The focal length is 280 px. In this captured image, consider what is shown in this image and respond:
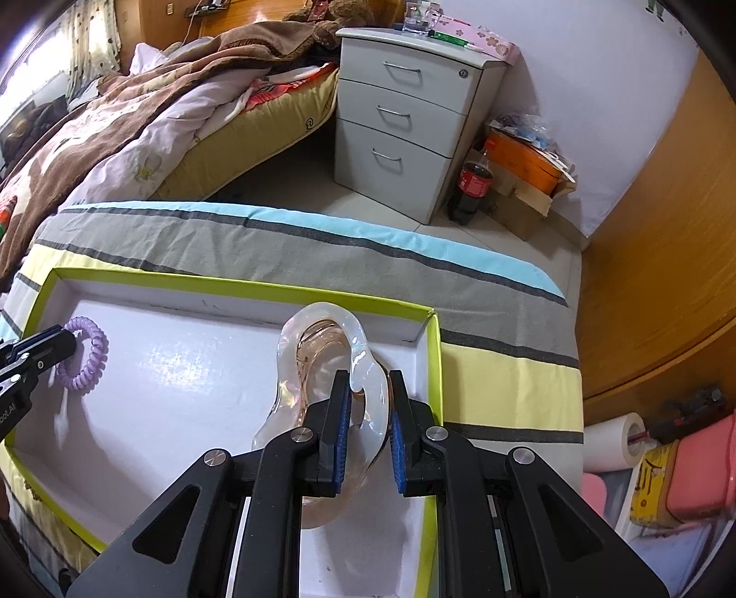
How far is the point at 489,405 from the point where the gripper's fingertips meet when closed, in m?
0.070

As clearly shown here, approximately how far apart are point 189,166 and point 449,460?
27.04 inches

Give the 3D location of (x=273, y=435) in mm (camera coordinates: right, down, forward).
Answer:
(-33, 45, 90)

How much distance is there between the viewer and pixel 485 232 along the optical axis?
934mm

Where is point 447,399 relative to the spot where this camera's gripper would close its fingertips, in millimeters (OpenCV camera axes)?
(42, 11, 11)

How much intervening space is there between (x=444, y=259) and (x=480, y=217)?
919mm

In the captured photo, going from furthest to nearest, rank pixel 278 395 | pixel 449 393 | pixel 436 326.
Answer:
pixel 449 393 > pixel 436 326 > pixel 278 395

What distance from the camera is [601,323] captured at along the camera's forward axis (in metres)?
0.602

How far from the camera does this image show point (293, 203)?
902mm

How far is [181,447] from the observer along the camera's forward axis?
0.109 m

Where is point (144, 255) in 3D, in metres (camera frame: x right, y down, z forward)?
(-0.166, -0.040, 0.161)

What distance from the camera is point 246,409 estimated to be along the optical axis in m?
0.125

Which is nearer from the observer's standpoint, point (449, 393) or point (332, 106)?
point (449, 393)

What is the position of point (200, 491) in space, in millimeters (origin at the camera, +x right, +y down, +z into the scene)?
(-40, 44, 49)

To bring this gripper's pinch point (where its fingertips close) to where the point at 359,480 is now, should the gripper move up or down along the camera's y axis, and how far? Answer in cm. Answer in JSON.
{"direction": "down", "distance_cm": 2.4}

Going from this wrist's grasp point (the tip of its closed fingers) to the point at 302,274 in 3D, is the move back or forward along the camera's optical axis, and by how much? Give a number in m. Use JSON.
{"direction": "forward", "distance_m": 0.038}

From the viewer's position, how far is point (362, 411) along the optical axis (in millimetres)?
100

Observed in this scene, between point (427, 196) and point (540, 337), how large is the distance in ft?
2.481

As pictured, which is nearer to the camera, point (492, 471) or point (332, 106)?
point (492, 471)

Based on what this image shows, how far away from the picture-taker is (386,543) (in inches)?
3.97

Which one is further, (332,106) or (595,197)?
(595,197)

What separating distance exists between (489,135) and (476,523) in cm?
100.9

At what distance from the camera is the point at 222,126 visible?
1.637 feet

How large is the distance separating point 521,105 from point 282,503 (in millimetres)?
1204

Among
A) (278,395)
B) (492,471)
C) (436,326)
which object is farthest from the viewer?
(436,326)

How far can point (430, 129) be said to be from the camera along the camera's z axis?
2.074 ft

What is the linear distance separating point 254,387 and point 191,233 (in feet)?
0.413
